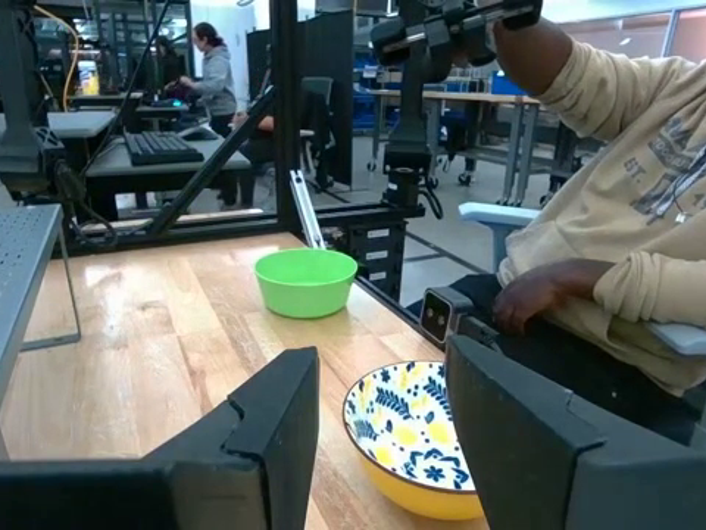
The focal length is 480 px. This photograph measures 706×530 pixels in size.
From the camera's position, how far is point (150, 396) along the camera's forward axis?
0.382 meters

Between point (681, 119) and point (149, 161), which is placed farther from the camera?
point (149, 161)

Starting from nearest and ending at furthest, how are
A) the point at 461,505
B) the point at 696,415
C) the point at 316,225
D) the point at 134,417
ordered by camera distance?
1. the point at 461,505
2. the point at 134,417
3. the point at 696,415
4. the point at 316,225

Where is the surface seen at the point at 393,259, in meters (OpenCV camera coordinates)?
(0.080, -0.010, 0.962)

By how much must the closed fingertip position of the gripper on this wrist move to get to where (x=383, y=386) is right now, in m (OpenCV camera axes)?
(0.015, 0.063, 0.218)

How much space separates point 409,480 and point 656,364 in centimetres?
45.9

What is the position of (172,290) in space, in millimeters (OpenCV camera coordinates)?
(-222, 32, 576)

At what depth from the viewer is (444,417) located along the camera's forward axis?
0.340 m

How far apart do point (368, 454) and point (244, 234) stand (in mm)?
589

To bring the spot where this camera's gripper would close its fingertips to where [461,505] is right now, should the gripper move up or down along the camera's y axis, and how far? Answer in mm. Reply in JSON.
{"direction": "down", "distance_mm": 106}

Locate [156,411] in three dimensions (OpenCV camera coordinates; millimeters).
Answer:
(-154, 115, 364)

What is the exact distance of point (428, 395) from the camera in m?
0.338

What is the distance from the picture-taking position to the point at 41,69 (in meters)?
0.689

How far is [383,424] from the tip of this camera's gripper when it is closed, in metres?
0.239

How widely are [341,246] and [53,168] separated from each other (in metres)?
0.476

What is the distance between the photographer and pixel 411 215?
3.184 ft

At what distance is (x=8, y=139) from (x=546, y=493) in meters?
0.747

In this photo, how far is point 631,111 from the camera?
2.173 feet

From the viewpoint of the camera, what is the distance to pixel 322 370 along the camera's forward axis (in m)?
0.429

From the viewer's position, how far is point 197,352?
1.470ft

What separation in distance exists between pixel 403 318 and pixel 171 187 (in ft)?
2.341

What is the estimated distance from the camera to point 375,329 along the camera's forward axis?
1.662ft

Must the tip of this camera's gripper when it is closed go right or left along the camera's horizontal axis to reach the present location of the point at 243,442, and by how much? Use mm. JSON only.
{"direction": "left", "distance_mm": 20}

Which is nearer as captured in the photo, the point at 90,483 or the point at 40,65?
the point at 90,483

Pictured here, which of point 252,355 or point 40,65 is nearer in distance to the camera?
point 252,355

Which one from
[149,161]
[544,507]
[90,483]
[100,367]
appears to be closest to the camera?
[90,483]

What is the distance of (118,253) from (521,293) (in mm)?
563
